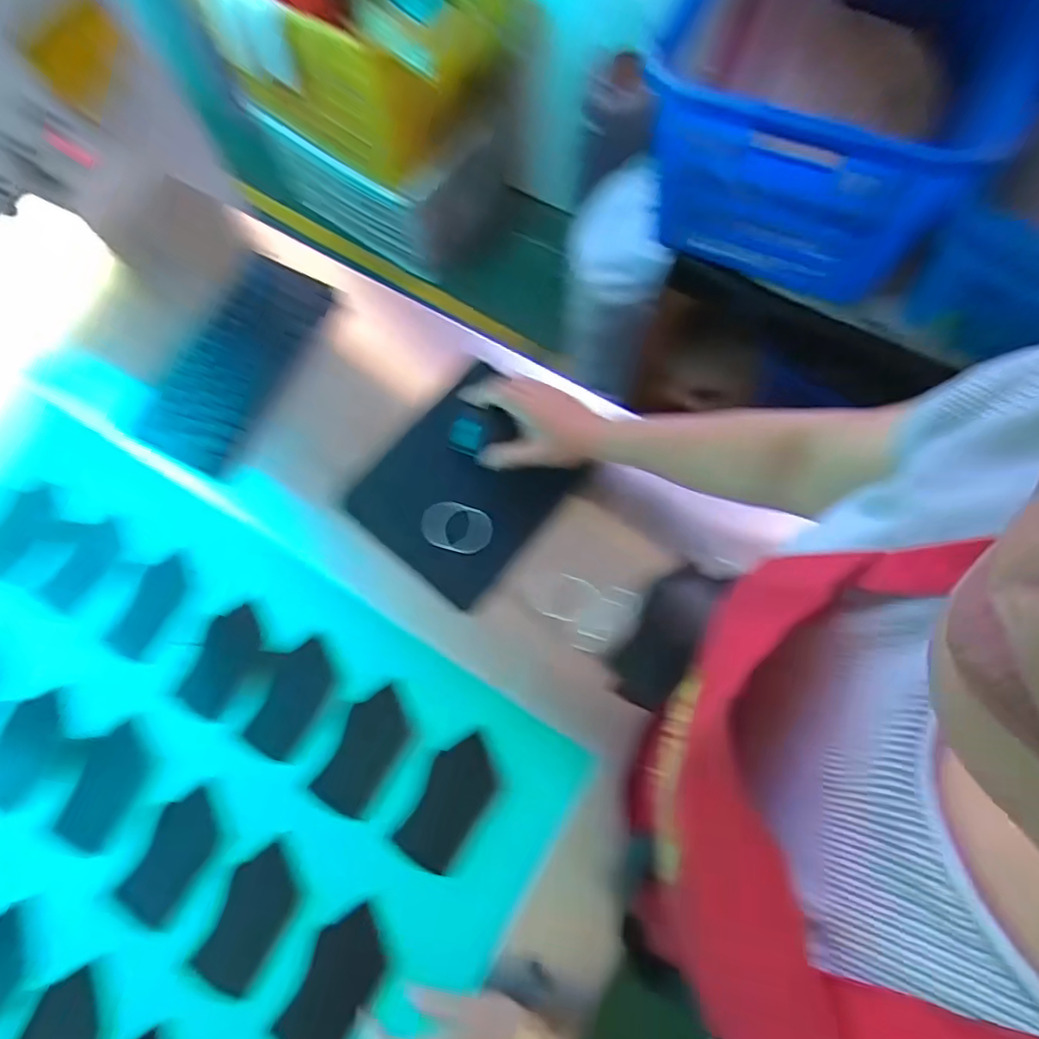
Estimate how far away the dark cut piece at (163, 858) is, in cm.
55.6
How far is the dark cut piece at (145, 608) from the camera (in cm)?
63.9
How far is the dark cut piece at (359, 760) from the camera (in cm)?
58.7
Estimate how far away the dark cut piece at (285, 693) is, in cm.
60.1
